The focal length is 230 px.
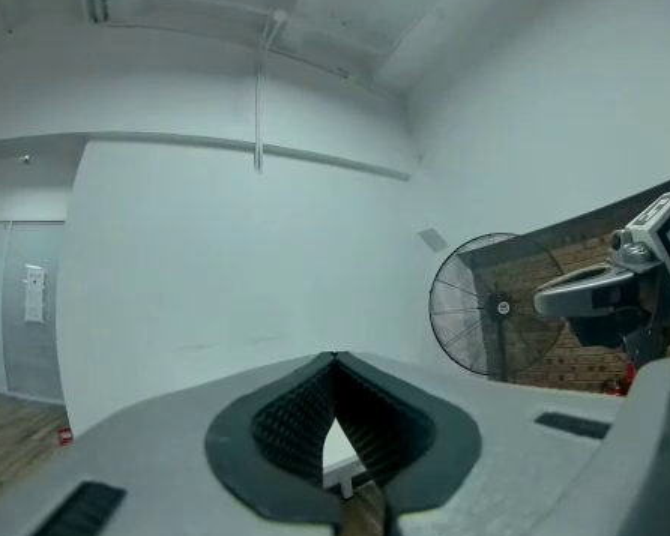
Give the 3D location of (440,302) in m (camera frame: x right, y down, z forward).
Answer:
(0.695, 0.237, 1.429)

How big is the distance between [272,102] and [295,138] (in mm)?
329

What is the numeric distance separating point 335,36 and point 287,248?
1.663 metres

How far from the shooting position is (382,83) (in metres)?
1.739

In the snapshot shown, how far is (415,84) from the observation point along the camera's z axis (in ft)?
5.768

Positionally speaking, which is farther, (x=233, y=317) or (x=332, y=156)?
(x=332, y=156)

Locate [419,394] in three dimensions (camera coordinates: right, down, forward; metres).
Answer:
(0.029, 0.043, 0.071)

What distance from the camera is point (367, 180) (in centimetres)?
156.0

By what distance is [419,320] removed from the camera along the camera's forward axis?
1.559 meters

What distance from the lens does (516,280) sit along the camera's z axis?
4.443 feet

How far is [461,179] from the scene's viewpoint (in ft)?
4.976

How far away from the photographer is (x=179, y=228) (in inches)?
37.75

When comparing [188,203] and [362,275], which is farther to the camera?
[362,275]

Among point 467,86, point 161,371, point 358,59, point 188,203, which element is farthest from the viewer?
point 358,59

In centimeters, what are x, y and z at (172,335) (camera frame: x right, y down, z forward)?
(-72.8, 32.2, 88.2)

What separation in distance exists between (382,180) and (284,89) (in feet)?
3.270

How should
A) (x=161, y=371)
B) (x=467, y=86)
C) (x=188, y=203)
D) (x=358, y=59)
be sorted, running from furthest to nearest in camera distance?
(x=358, y=59), (x=467, y=86), (x=188, y=203), (x=161, y=371)

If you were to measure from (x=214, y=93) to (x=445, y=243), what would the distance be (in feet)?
6.344

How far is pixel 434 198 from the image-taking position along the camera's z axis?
1.681m

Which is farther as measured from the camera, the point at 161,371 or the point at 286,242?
the point at 286,242

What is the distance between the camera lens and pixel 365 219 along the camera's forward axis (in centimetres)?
148.8

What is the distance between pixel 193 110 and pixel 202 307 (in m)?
1.121

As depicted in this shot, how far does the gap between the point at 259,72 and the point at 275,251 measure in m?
1.302
